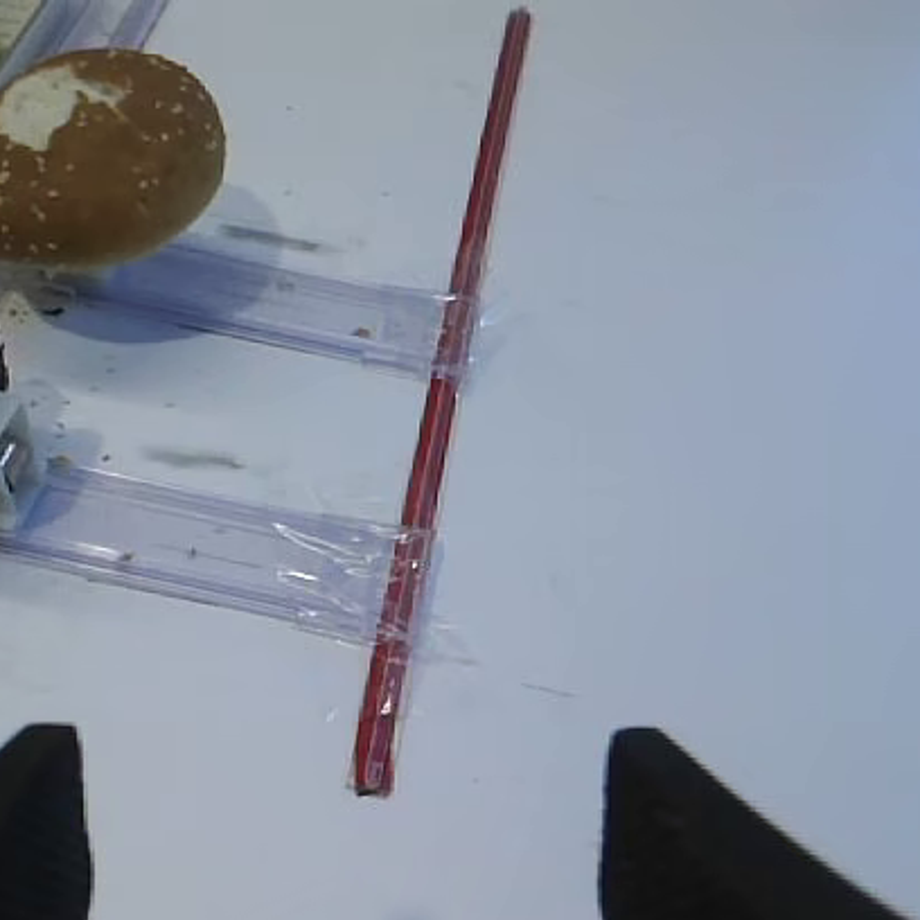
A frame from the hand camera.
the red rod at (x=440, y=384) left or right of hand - Right
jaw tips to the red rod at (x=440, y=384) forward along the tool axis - 27.5 centimeters
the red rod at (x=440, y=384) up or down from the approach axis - Down
